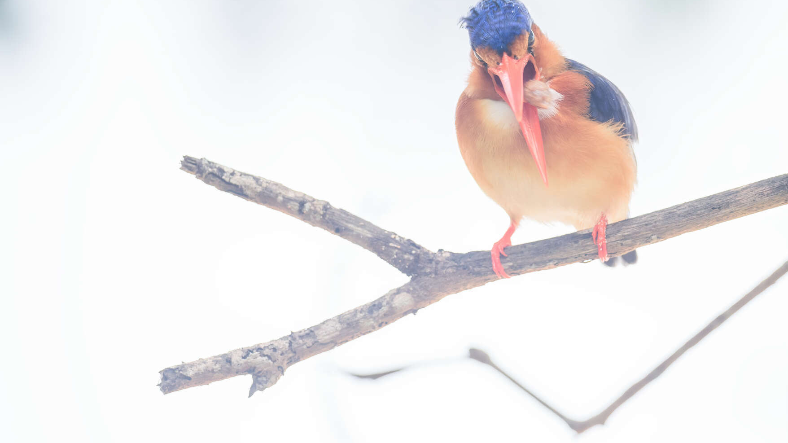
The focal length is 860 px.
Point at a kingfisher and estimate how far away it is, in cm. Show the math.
Pixel: (541, 128)
Opposite edges: (481, 1), (610, 263)
Size in pixels = √((610 - 481)² + (263 - 1)²) = 292 px
Actual size ≈ 8.0 cm
Depth = focal length × actual size / size in pixels = 860 × 8.0 / 292 = 23.6 cm
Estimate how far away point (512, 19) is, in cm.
21.6
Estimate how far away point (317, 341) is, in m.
0.212
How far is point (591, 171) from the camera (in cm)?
23.6
